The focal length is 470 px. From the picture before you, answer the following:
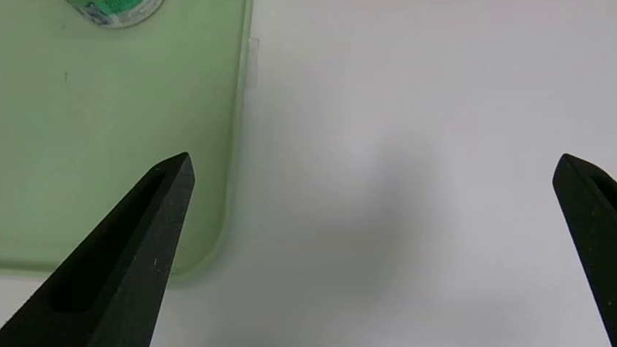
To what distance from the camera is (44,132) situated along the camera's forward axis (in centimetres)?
27.6

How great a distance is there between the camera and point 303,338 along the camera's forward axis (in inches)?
9.14

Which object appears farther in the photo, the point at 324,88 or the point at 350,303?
the point at 324,88

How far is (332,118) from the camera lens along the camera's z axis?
26.5 cm

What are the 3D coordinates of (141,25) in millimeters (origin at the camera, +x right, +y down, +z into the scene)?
(-100, -89, 292)

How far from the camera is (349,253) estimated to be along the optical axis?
0.242 metres

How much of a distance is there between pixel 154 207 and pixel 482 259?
18.3 centimetres

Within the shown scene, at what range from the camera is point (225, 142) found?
0.869ft

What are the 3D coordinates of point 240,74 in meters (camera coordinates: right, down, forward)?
(-0.038, -0.056, 0.276)

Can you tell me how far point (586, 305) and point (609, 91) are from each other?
0.394 feet

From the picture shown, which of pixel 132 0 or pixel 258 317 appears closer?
pixel 258 317

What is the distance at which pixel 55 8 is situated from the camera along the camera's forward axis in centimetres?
29.9

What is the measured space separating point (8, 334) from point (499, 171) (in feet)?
0.755

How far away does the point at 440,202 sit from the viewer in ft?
0.807

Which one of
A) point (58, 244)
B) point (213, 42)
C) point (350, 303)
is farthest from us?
point (213, 42)

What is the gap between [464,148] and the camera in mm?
254

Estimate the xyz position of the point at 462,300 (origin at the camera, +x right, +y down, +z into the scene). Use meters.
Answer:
(0.077, 0.064, 0.231)

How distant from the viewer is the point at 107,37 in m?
0.291

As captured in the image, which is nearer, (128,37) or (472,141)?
(472,141)

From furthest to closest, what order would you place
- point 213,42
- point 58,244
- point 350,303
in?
1. point 213,42
2. point 58,244
3. point 350,303

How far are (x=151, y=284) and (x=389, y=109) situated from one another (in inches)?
7.55

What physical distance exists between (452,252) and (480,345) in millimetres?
47

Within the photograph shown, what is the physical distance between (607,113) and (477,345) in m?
0.146
